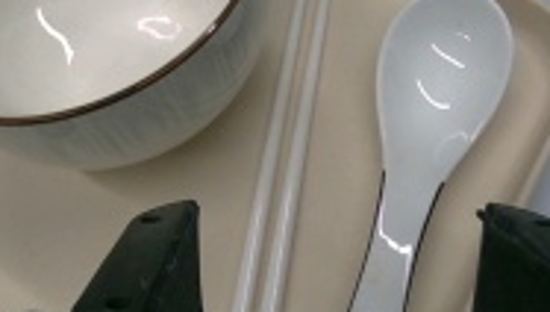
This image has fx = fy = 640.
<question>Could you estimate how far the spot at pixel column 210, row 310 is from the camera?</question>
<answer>Approximately 197 millimeters.</answer>
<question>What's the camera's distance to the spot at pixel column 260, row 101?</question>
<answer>Approximately 233 millimeters.</answer>
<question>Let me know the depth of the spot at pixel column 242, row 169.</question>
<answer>Approximately 220 millimeters.</answer>
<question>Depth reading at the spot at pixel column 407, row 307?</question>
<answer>Approximately 187 millimeters.</answer>
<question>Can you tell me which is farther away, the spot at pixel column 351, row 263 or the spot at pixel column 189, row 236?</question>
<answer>The spot at pixel column 351, row 263.</answer>
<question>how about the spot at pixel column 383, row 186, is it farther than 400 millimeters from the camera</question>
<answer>No.</answer>
